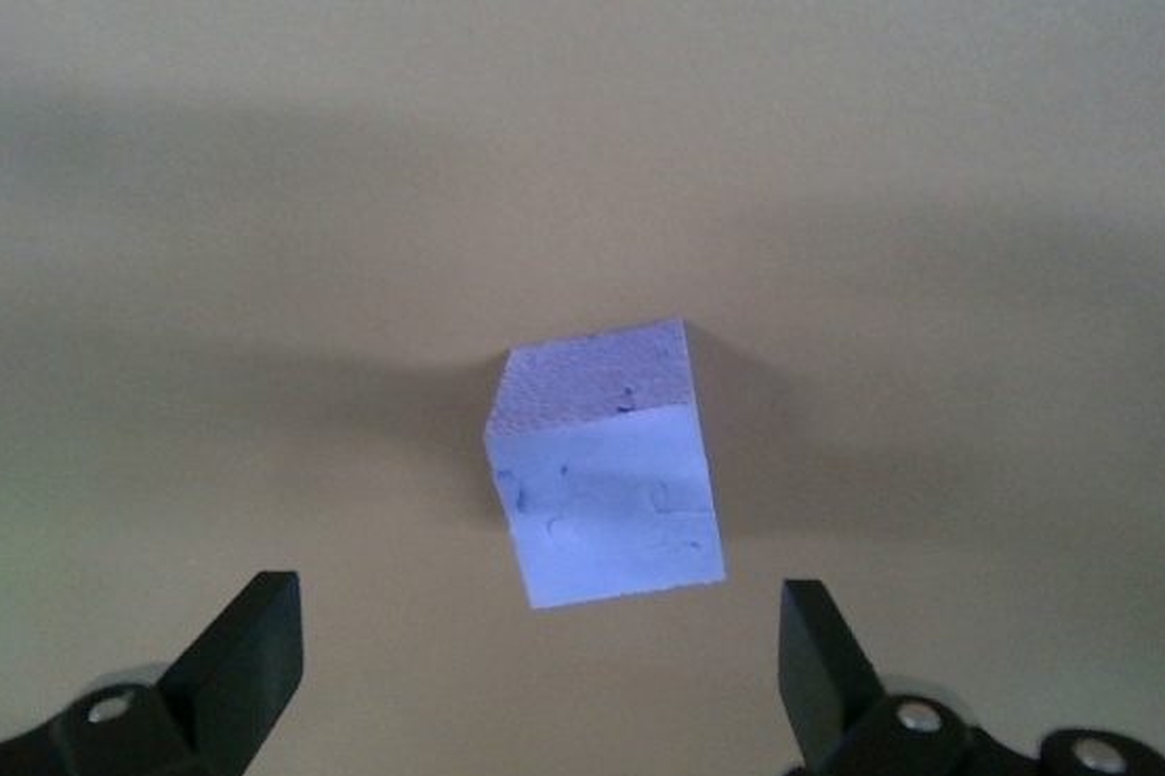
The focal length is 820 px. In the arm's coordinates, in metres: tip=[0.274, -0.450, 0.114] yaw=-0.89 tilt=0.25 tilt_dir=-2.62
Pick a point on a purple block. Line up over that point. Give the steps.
Purple block: pixel (608, 472)
Where the gripper would land: (563, 464)
Gap right in the image: about 0.012 m
Gap up in the image: about -0.003 m
Image right, in the arm's axes = (cos(yaw), sin(yaw)) = (cos(-0.89), sin(-0.89)) = (0.629, -0.777)
Image up, in the arm's axes = (-sin(yaw), cos(yaw)) = (0.777, 0.629)
Move = gap right * image right + gap up * image up = 0.012 * (0.629, -0.777) + (-0.003) * (0.777, 0.629) = (0.005, -0.011) m
New position = tip + move = (0.274, -0.450) + (0.005, -0.011) = (0.279, -0.461) m
Length of the move = sqrt(0.005^2 + (-0.011)^2) = 0.012 m
Lined up before the move (within 0.02 m)? 0.012 < 0.02, so yes
